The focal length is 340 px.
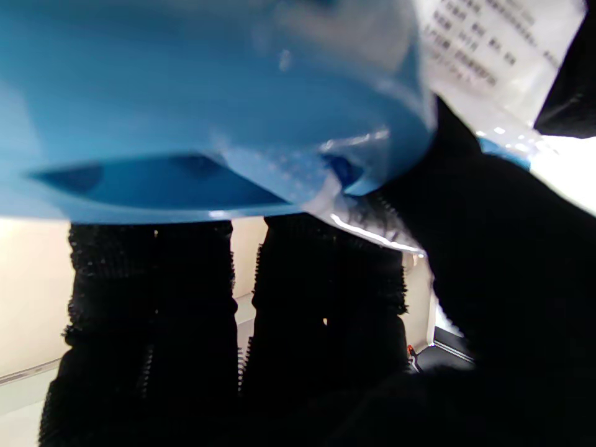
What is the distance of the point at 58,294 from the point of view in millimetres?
517

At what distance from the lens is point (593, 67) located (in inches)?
4.15

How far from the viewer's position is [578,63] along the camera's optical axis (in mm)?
107

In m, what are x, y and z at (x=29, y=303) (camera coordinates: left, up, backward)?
(0.416, -0.125, -0.497)

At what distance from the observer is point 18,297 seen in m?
0.49

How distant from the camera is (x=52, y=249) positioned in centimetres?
50.2

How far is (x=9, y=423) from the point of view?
1.662 ft

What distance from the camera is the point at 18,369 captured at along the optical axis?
501 mm

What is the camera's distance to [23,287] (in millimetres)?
489

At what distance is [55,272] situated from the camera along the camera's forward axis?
1.673 feet

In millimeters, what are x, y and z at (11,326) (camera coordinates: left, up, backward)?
(438, -157, -487)

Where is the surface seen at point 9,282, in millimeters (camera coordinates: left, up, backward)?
(432, -88, -478)
